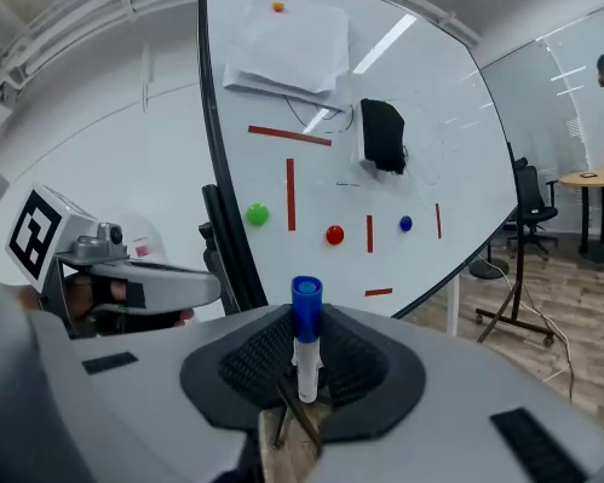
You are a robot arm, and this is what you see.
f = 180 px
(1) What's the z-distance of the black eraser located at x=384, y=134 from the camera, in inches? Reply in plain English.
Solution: Depth: 9.5 inches.
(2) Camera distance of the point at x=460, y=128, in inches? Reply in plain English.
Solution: About 14.5 inches from the camera.
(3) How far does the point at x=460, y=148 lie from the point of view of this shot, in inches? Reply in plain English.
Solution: 14.6 inches from the camera.
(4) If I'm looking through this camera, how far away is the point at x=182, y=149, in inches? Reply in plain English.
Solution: The depth is 38.6 inches.
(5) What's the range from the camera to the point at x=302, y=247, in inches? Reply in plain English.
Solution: About 10.6 inches from the camera.
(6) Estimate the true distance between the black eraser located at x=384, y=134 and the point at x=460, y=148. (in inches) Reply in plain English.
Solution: Looks like 14.1 inches.
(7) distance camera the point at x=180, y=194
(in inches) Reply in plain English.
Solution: 40.0 inches or so.
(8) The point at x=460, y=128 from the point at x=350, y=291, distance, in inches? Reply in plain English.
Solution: Roughly 22.5 inches in a straight line.
